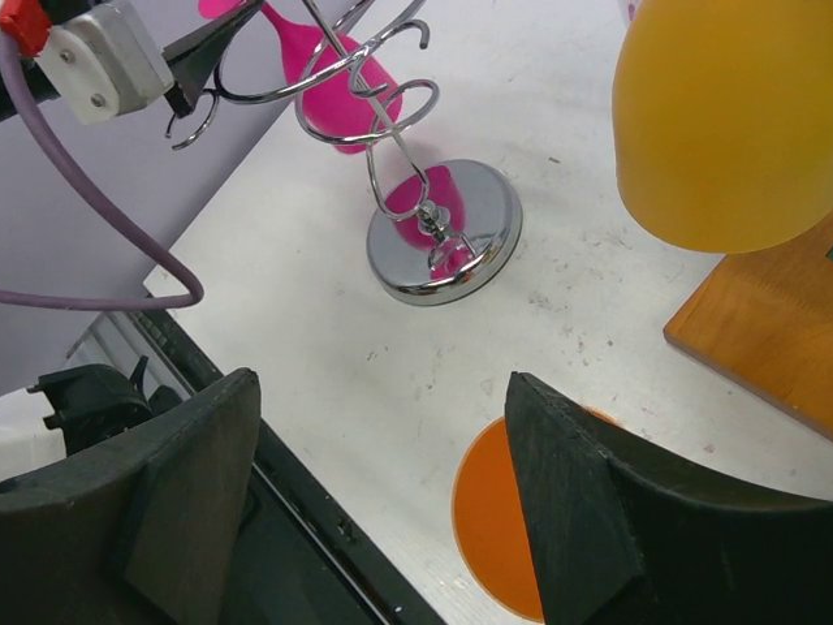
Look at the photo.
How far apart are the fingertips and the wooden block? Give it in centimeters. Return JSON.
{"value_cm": 30.6}
